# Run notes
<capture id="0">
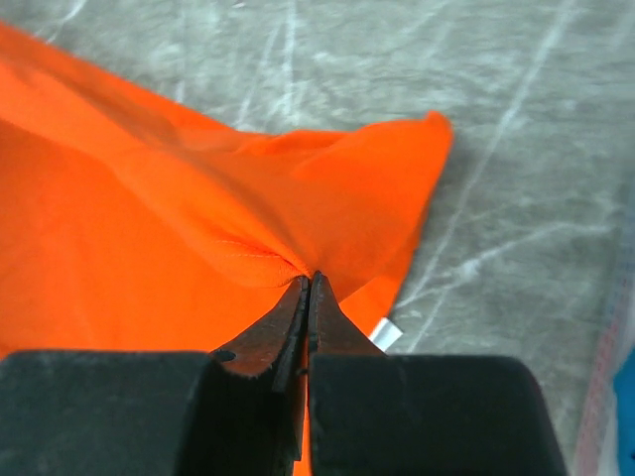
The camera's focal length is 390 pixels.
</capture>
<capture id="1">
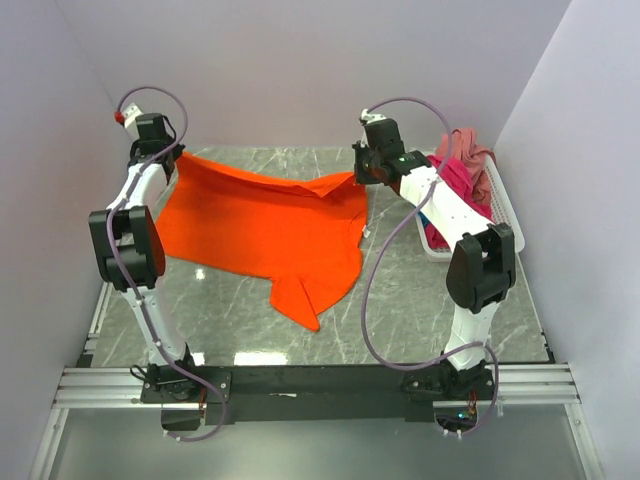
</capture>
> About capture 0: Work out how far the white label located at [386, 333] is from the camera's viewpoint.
Roughly 31.7 cm from the viewpoint.
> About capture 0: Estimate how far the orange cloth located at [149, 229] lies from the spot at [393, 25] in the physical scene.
Around 26.9 cm, point to point.
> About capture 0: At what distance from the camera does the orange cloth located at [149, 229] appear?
34.5 cm or so.
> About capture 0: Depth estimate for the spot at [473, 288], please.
About 30.6 cm.
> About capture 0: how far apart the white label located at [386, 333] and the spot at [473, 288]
roughly 7.8 cm
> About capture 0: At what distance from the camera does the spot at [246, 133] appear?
Roughly 32.5 cm from the viewpoint.
